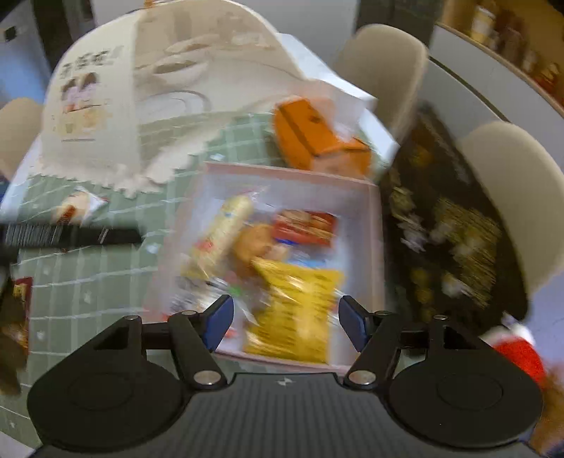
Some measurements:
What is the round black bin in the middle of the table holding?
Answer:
The bin is pale and rectangular, holding packaged items.
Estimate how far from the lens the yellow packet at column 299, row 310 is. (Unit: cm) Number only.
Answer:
21.7
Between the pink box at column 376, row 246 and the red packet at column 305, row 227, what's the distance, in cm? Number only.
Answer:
8.4
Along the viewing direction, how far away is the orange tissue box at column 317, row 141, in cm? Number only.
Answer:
29.9
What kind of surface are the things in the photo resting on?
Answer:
They are on a table with a green checked covering.
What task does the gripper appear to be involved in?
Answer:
It seems to be putting packaged snacks into a container or taking them out.
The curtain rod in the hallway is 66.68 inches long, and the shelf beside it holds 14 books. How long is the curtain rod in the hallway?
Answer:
The curtain rod in the hallway is 66.68 inches long.
